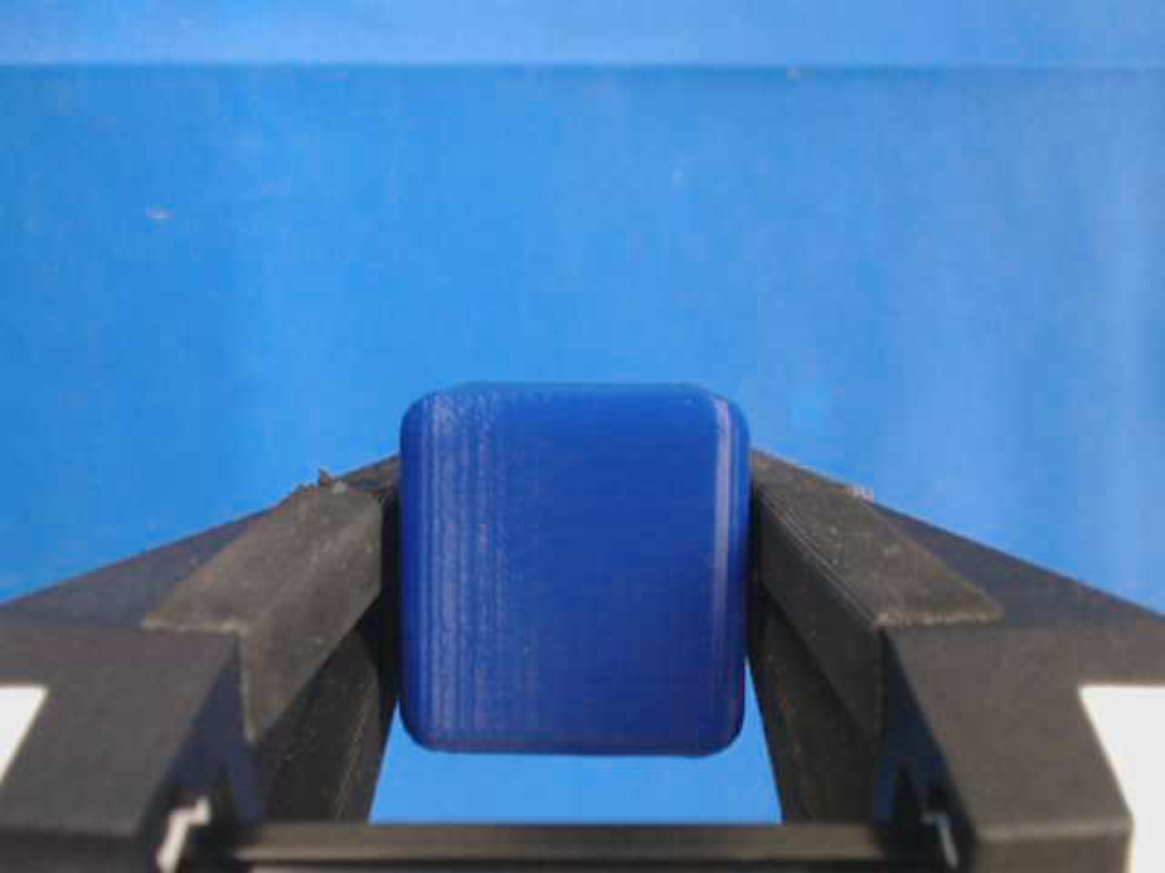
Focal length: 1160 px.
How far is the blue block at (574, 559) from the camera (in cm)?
12.4
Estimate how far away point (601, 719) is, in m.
0.123
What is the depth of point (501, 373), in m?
0.299
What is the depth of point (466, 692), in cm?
12.3
